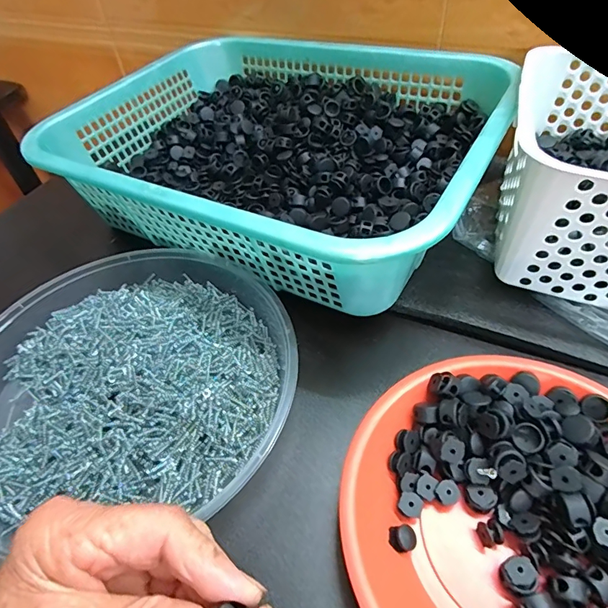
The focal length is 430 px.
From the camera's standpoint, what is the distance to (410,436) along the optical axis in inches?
10.24

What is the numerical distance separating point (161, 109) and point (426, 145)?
0.997 feet

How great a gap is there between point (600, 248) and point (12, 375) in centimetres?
42.7

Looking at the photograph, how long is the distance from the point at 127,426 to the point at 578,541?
27.1cm

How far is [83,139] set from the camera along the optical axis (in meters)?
0.426

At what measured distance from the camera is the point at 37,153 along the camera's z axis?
1.171 ft

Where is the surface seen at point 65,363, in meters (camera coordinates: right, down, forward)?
(-0.177, 0.044, 0.316)

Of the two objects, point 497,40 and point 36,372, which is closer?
point 36,372

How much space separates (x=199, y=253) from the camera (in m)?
0.371

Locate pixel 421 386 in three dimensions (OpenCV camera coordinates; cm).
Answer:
(7.7, 5.4, 27.8)

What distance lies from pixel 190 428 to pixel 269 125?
334 mm

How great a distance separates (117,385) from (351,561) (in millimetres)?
186

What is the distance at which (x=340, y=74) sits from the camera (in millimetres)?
464

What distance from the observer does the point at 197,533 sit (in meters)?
0.167

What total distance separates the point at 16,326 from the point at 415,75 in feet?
1.397

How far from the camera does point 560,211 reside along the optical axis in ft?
0.879

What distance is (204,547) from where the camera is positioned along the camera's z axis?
0.165 meters

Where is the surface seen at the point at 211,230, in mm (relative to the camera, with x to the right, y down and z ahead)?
(-71, -57, 327)

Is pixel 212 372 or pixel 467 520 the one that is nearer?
pixel 467 520

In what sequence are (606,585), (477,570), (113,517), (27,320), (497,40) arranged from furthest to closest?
(497,40)
(27,320)
(477,570)
(606,585)
(113,517)

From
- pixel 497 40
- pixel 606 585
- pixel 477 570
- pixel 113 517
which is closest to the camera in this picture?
pixel 113 517

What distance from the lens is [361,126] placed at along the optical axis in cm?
43.6

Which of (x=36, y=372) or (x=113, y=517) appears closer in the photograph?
(x=113, y=517)
